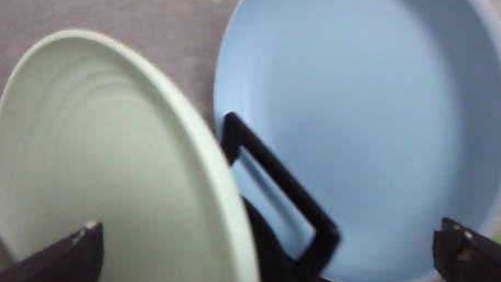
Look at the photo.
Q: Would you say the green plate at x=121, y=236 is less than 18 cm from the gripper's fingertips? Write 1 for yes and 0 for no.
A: 1
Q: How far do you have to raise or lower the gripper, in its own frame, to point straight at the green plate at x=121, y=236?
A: 5.2 cm down
